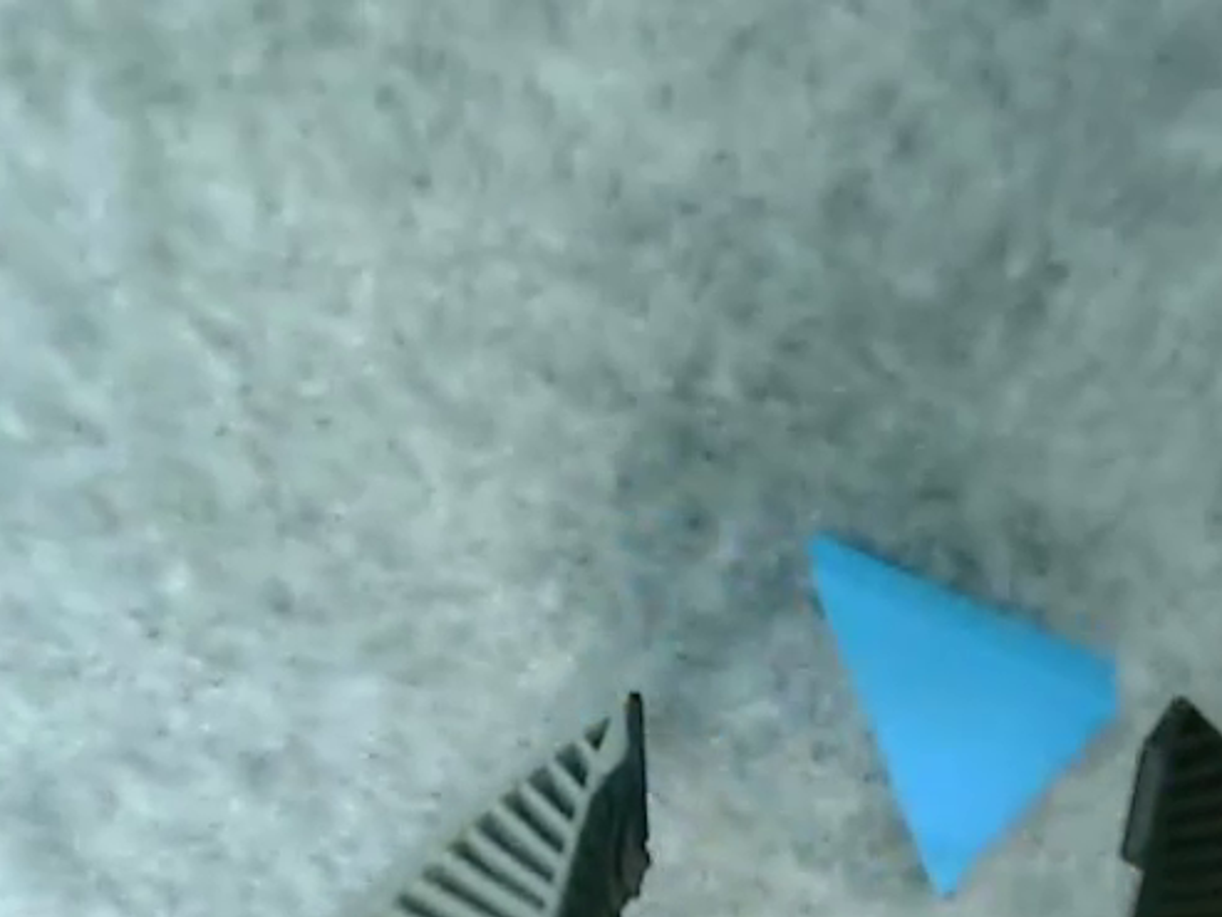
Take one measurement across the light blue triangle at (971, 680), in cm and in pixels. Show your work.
Real size ≈ 2.0 cm
Edge pixels: (868, 721), (1071, 642)
Size in the image = √((1071 - 868)² + (721 - 642)²) = 218 px
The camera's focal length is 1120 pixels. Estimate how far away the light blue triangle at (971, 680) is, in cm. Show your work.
Distance from the camera = focal length · real size / size in the image = 1120 · 2.0 / 218 = 10.3 cm
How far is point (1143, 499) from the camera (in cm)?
9.5
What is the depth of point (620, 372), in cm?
8.7
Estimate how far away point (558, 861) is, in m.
0.095
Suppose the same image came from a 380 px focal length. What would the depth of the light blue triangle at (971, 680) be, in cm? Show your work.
Distance from the camera = focal length · real size / size in the image = 380 · 2.0 / 218 = 3.5 cm
